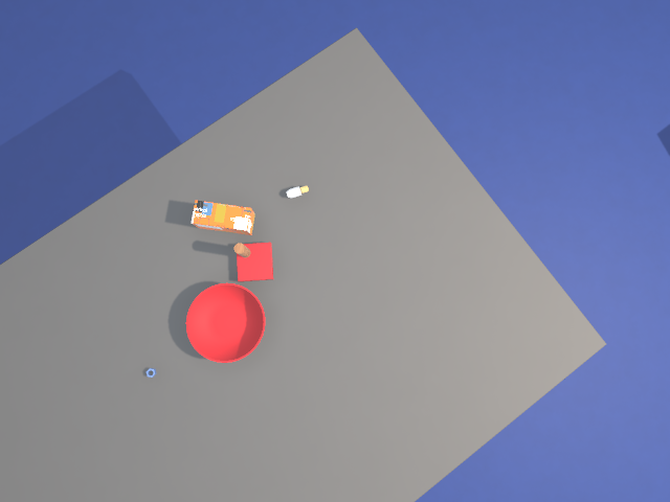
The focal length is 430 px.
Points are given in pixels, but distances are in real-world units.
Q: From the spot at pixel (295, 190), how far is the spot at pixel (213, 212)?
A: 14.0 cm
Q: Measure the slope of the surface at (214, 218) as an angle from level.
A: 0°
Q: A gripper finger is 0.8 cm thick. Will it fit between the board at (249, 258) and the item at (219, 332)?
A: yes
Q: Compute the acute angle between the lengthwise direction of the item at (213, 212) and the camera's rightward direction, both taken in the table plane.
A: 8°
